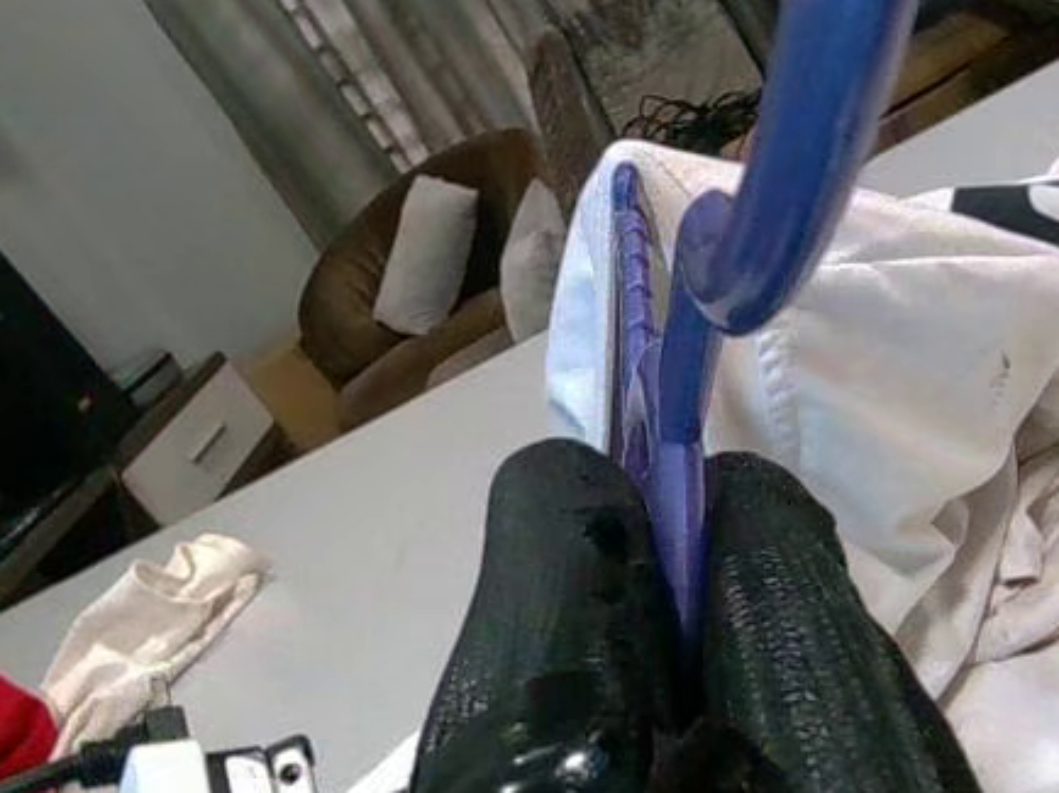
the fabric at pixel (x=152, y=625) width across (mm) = 82
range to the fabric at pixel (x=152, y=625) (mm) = 707
